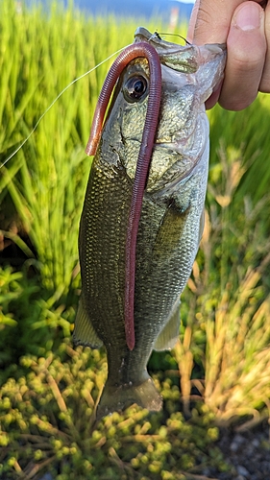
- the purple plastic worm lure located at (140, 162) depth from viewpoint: 32 cm
